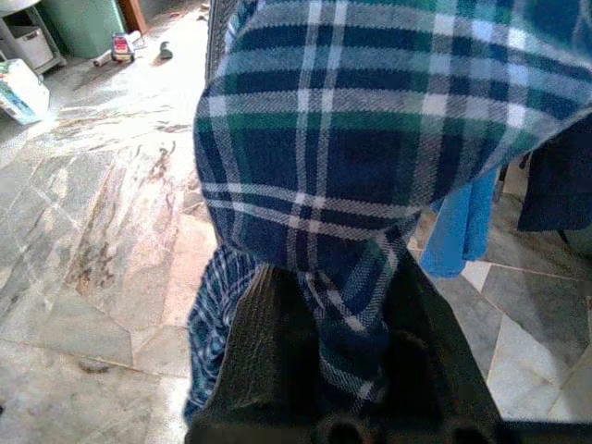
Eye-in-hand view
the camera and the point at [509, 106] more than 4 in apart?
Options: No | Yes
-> No
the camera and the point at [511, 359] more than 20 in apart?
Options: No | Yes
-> Yes
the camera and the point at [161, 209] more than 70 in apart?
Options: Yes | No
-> No
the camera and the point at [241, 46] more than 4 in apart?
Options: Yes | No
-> No
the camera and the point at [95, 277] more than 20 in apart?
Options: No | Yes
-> Yes
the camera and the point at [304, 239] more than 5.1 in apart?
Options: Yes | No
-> No
